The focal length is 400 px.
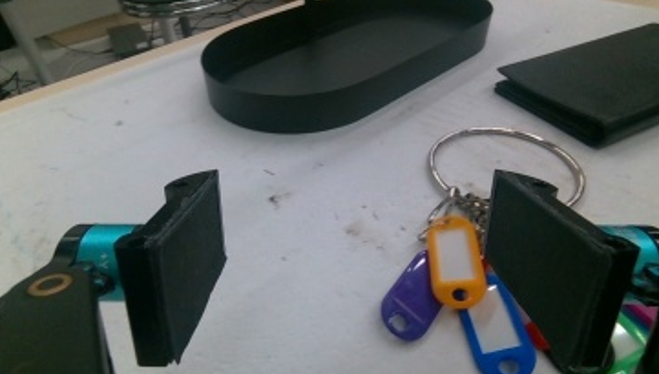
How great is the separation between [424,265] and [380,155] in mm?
97

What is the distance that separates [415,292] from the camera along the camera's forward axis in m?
0.170

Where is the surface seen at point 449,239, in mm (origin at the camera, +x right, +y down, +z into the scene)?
(55, 24, 184)

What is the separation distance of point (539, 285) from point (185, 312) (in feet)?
0.248

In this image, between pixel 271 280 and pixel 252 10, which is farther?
pixel 252 10

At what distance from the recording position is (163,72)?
0.366 m

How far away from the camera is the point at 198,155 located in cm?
26.5

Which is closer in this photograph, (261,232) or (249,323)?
(249,323)

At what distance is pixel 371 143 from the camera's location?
0.880 ft

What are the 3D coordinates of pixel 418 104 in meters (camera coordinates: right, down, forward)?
(0.068, -0.063, 0.304)

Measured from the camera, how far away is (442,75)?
33.9cm

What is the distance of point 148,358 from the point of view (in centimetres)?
7.4

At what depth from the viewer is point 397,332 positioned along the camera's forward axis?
15.9cm

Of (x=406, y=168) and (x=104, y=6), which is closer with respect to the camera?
(x=406, y=168)

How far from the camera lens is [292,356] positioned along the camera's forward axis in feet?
0.521

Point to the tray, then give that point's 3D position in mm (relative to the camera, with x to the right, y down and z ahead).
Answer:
(344, 97), at (10, -61, 270)

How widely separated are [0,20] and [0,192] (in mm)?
2413

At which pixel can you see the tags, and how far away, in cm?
(455, 261), 17.5 cm

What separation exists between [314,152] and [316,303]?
11.5 centimetres
